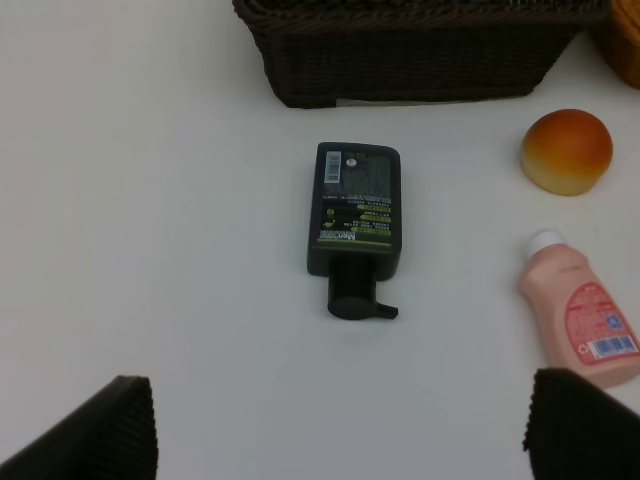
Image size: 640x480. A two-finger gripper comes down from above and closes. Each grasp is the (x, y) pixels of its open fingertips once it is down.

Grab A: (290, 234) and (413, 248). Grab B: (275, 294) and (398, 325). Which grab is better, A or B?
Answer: A

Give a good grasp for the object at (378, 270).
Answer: [[293, 229], [409, 239]]

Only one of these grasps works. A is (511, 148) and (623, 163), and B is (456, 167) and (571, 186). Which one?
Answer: A

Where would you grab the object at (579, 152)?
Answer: [[513, 154], [620, 156]]

